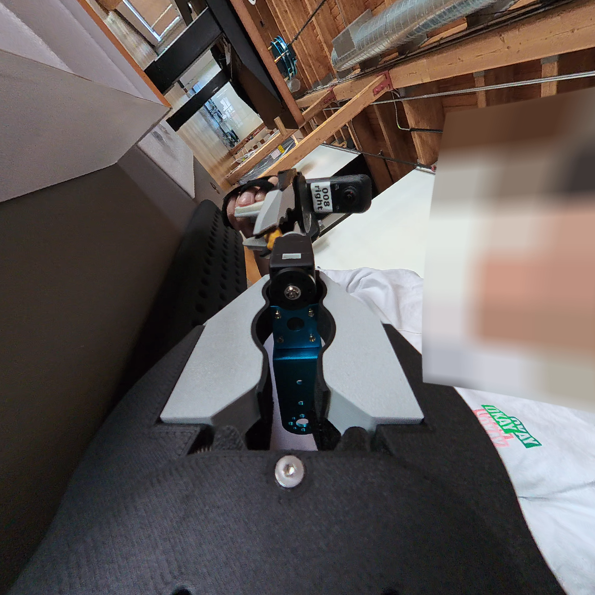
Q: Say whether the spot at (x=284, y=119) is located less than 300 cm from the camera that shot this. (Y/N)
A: Y.
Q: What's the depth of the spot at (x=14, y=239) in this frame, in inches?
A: 5.2 in.
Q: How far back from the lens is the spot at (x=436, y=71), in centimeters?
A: 261.2 cm.
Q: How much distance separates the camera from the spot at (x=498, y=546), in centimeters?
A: 4.1 cm.
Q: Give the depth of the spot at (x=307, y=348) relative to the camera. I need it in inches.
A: 4.7 in.
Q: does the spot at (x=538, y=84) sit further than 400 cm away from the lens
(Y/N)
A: N.
